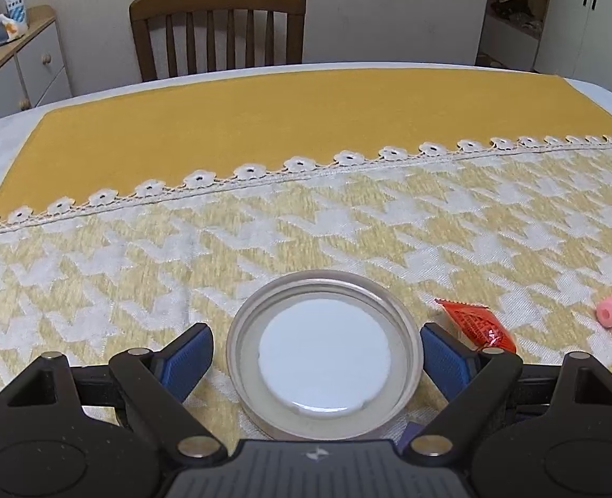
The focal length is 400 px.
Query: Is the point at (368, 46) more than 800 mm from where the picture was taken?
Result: yes
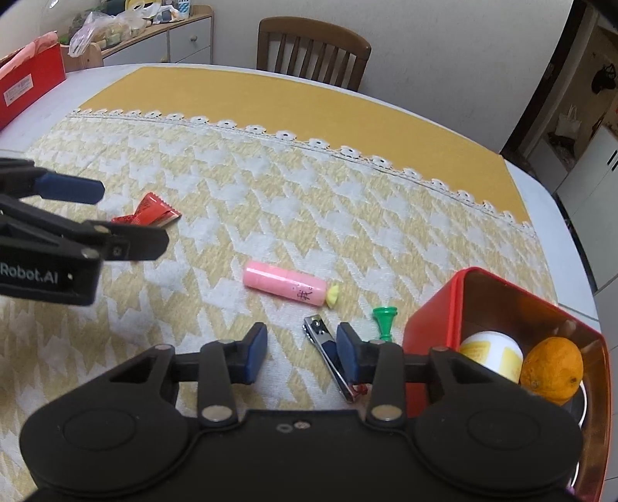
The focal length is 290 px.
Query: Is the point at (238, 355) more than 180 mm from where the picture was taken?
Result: no
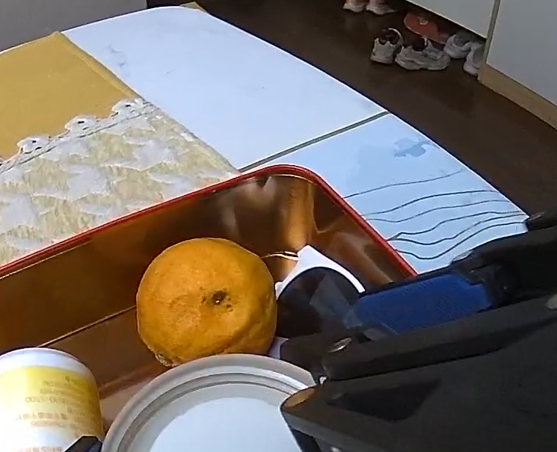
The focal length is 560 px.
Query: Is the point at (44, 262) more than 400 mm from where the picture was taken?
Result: no
